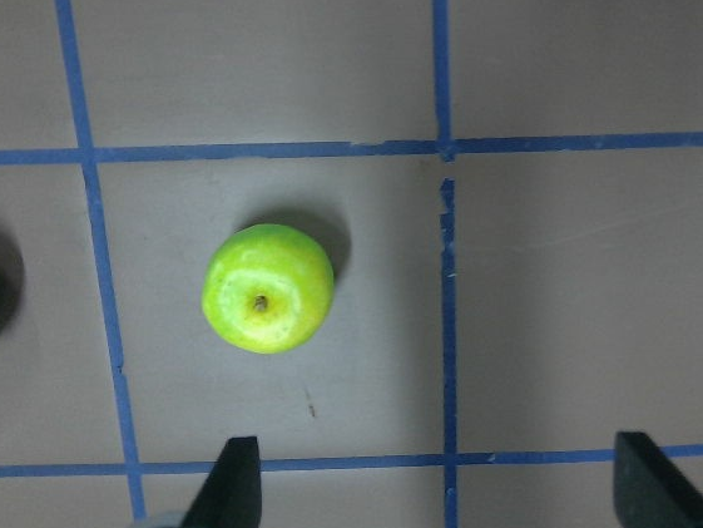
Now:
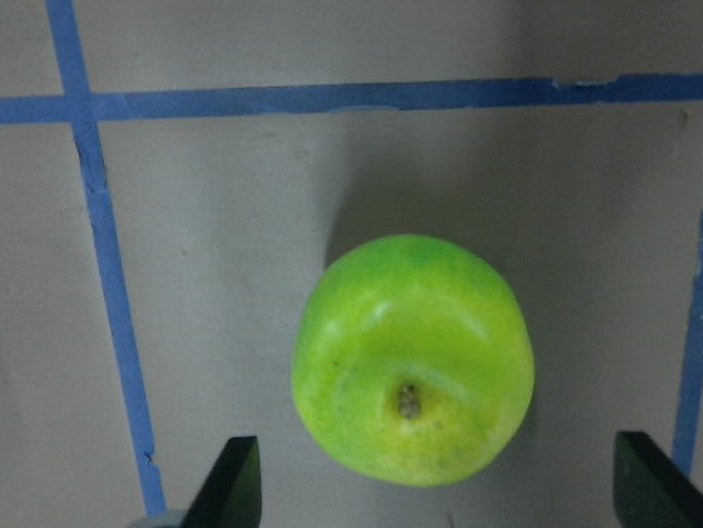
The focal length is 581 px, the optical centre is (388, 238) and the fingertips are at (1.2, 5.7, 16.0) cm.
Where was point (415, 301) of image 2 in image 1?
[261, 249]
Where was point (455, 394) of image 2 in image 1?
[284, 297]
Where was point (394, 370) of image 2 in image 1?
[251, 285]
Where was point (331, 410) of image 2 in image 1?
[218, 306]
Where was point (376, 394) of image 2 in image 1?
[242, 298]
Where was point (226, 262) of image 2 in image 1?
[170, 244]
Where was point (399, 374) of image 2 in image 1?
[254, 287]
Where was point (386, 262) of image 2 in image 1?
[251, 233]
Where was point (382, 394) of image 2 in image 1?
[245, 298]
